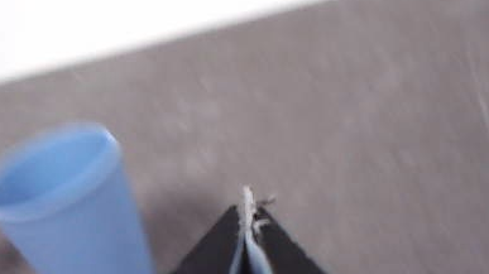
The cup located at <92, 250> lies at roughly 0.329 m from the camera.
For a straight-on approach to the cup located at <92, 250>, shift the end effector 0.089 m left and 0.122 m down.
